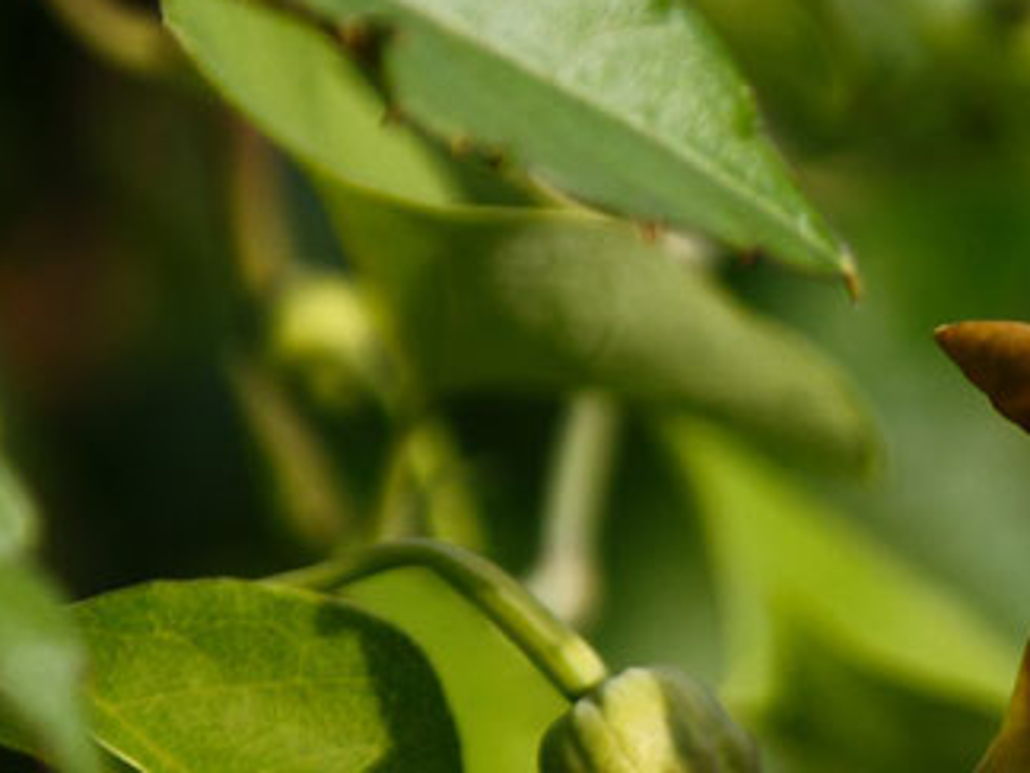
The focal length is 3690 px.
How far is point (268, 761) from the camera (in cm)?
16.4
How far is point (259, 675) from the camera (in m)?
0.166
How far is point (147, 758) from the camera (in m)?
0.162
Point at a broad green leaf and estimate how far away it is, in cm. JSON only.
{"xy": [586, 319], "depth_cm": 20.3}
